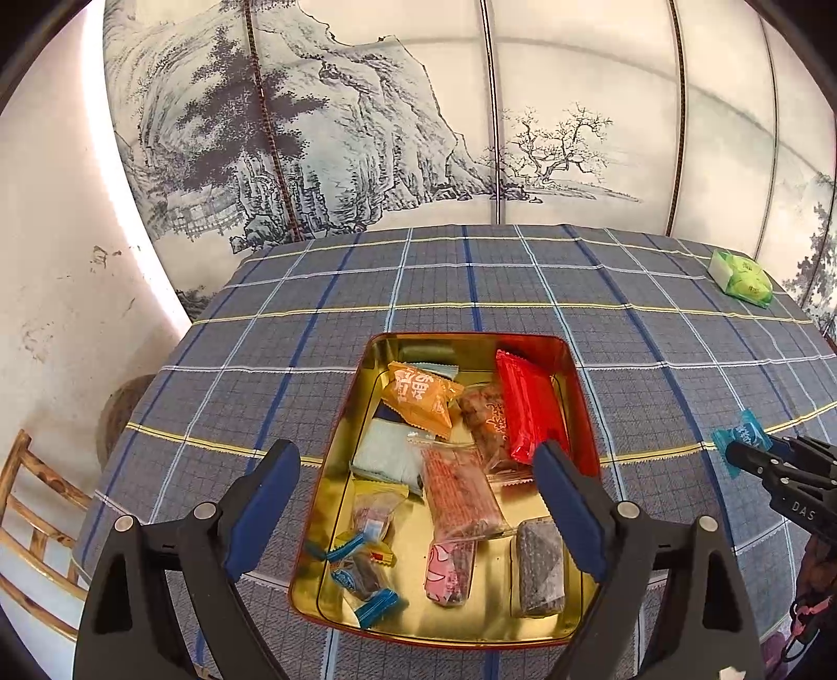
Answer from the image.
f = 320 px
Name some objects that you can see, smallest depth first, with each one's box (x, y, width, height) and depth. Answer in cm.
- clear plastic snack package: [425, 541, 52, 66], 15.1 cm
- gold metal tray: [289, 333, 309, 315], 15.2 cm
- clear plastic snack package: [512, 516, 53, 101], 15.2 cm
- clear plastic snack package: [324, 534, 77, 95], 15.5 cm
- clear plastic snack package: [411, 439, 98, 104], 17.4 cm
- clear plastic snack package: [334, 478, 75, 88], 20.1 cm
- red snack package: [495, 350, 76, 115], 22.7 cm
- orange snack package: [381, 361, 83, 78], 23.2 cm
- clear plastic snack package: [350, 417, 84, 79], 23.4 cm
- clear plastic snack package: [457, 383, 64, 90], 25.1 cm

